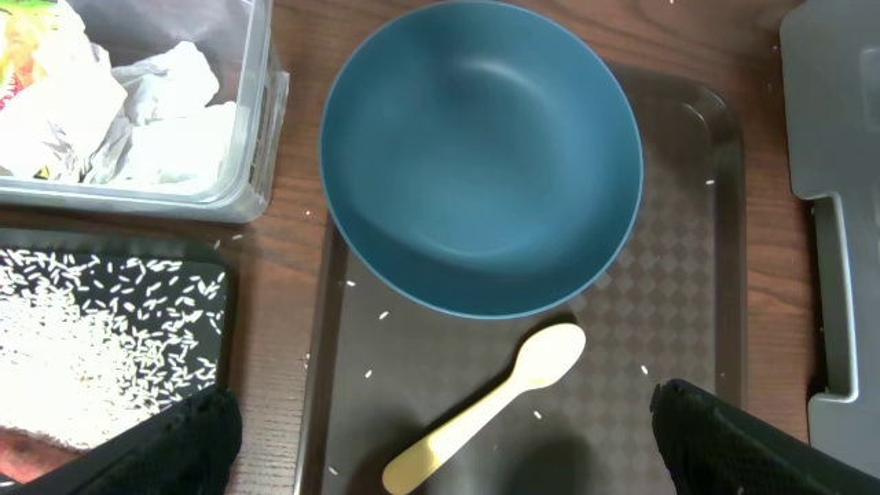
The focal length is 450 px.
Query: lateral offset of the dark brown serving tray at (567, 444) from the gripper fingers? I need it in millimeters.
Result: 85 right
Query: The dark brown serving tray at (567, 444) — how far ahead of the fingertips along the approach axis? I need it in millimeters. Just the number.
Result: 142
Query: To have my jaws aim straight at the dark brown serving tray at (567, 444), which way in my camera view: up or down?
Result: down
